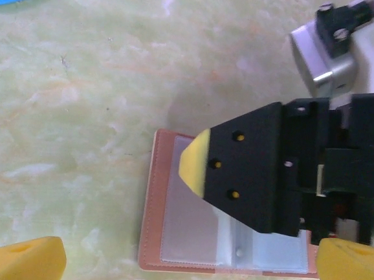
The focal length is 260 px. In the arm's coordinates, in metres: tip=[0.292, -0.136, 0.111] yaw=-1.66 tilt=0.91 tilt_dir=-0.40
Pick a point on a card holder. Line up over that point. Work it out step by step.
Card holder: pixel (153, 213)
Spot straight below the gripper: (141, 239)
Gap right in the picture: about 0.008 m
Gap up in the picture: about 0.019 m
Picture right, in the arm's axes = (cos(yaw), sin(yaw)) = (cos(-1.66), sin(-1.66)) = (-0.089, -0.996)
Picture up, in the arm's axes = (-sin(yaw), cos(yaw)) = (0.996, -0.089)
Move = gap right * picture right + gap up * picture up = 0.008 * (-0.089, -0.996) + 0.019 * (0.996, -0.089) = (0.018, -0.010) m
Target = tip + move = (0.292, -0.136) + (0.018, -0.010) = (0.310, -0.146) m
Length of the move = sqrt(0.018^2 + (-0.010)^2) = 0.021 m
Lined up already (within 0.02 m)? 0.021 >= 0.02, so no
